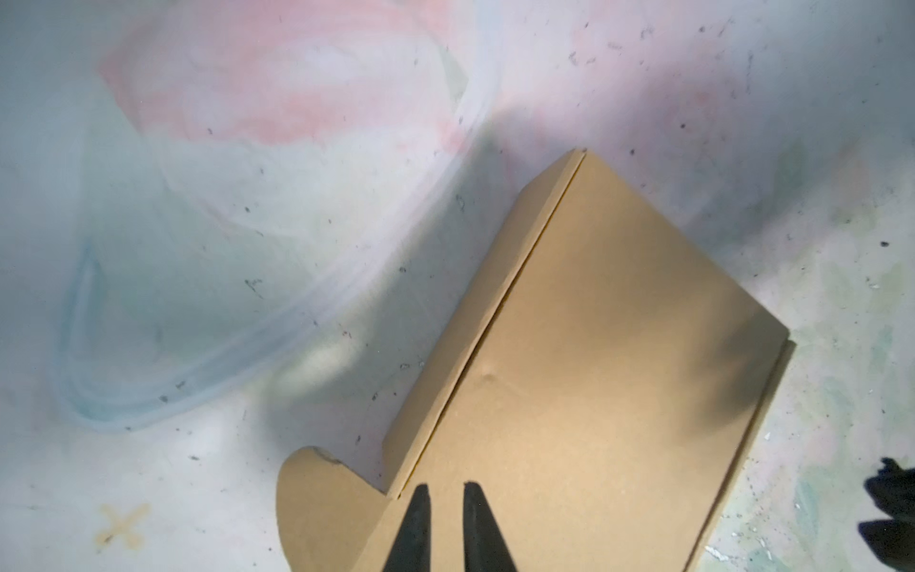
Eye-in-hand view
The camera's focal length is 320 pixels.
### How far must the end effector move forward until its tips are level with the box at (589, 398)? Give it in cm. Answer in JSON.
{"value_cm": 5}

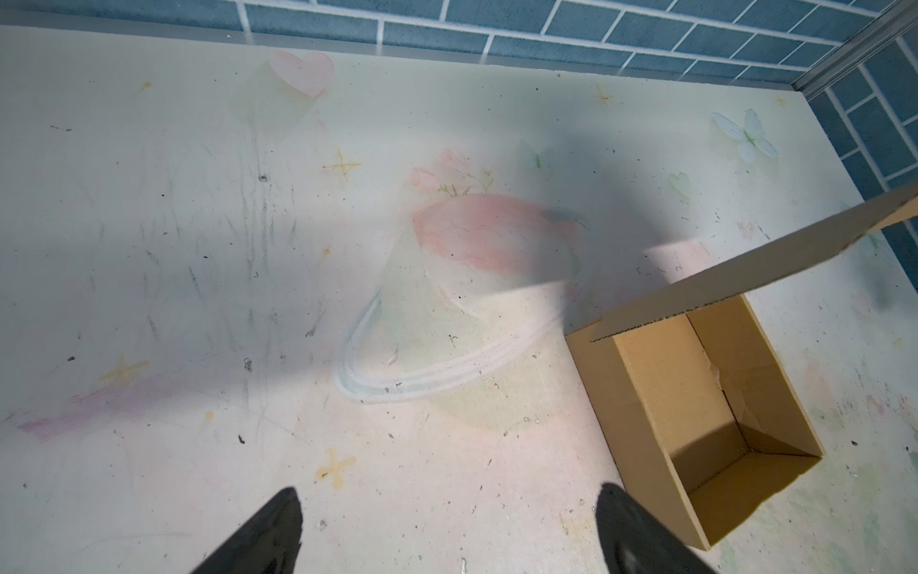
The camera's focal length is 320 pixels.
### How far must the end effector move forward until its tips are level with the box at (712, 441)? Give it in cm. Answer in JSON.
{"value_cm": 15}

